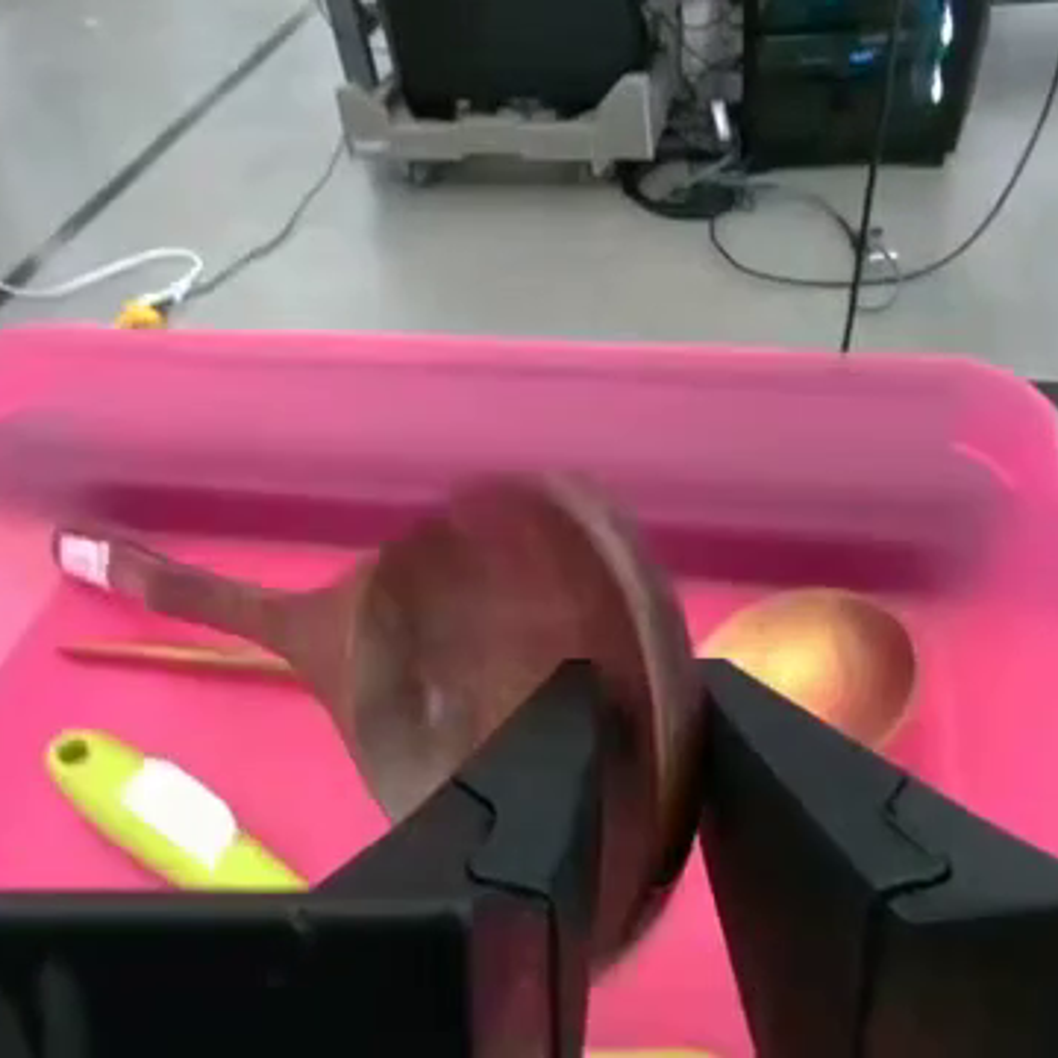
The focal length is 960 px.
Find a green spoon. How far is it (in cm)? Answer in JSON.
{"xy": [163, 809], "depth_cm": 20.1}
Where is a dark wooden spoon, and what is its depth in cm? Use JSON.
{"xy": [483, 653], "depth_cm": 11.4}
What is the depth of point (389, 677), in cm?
12.8
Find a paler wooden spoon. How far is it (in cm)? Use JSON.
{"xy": [815, 662], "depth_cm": 20.6}
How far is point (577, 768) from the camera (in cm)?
7.8
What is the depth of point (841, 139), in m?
2.108
